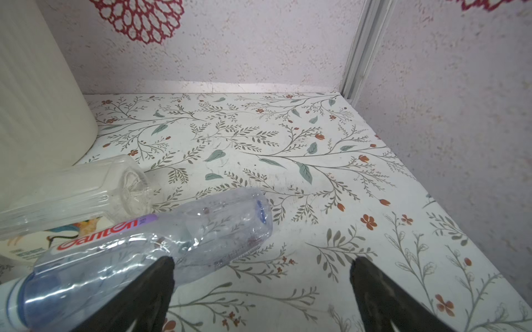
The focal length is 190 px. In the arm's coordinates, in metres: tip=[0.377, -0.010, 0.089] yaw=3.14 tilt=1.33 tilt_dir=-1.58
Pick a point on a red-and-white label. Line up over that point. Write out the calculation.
Red-and-white label: pixel (124, 226)
Spot straight below the gripper: (260, 311)
Gap right in the image ~ -0.099 m
Gap up in the image ~ 0.036 m
Image right, in the arm's axes = (cos(yaw), sin(yaw)) = (cos(3.14), sin(3.14)) = (-1.000, 0.002)
Image up, in the arm's axes = (-sin(yaw), cos(yaw)) = (-0.002, -1.000)
Move = gap right * image right + gap up * image up = -0.099 * (-1.000, 0.002) + 0.036 * (-0.002, -1.000) = (0.099, -0.036) m
Goal = tip + move = (0.377, -0.010) + (0.099, -0.036) = (0.476, -0.046) m
Distance to move = sqrt(0.099**2 + (-0.036)**2) = 0.105 m
Lined up before the move (within 0.02 m)? 0.105 >= 0.02, so no
